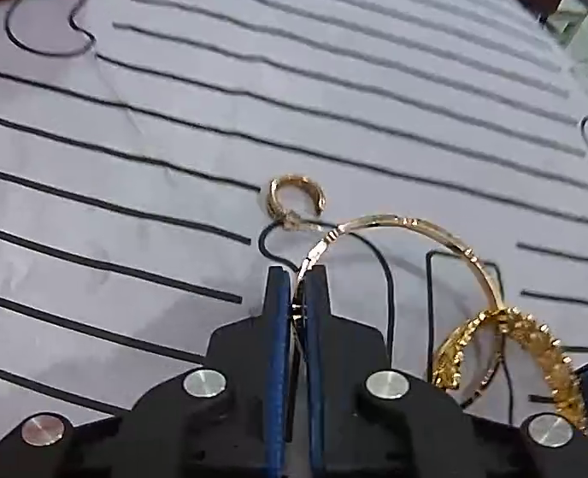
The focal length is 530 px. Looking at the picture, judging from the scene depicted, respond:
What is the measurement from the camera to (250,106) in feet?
0.566

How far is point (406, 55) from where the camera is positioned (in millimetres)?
206

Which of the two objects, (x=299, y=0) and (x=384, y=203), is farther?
(x=299, y=0)

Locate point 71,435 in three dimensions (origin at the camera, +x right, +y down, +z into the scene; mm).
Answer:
(-33, 31, 72)

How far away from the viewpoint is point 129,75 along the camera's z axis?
166 millimetres

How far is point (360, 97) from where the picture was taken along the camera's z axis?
0.616 ft

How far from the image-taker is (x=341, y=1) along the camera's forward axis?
0.703 feet

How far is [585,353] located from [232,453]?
0.135 metres

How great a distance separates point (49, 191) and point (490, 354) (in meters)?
0.137

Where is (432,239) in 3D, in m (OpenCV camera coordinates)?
(0.043, 0.001, 0.160)

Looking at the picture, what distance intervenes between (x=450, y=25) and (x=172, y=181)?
0.518 ft

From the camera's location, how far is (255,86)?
0.178 meters

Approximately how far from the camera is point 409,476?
0.067 m

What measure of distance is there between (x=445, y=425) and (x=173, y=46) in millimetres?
157

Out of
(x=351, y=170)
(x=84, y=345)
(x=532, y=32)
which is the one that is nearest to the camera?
(x=84, y=345)

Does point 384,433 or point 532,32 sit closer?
point 384,433

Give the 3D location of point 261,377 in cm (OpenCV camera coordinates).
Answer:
(-0.5, 2.4, 8.9)

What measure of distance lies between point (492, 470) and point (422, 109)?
0.150 meters

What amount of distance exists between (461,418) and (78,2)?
19.0 centimetres

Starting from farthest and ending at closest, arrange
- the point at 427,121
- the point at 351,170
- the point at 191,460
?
the point at 427,121 → the point at 351,170 → the point at 191,460

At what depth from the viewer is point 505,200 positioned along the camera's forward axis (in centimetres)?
18.1

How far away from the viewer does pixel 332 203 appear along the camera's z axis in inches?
6.39

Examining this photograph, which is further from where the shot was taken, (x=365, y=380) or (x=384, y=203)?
(x=384, y=203)
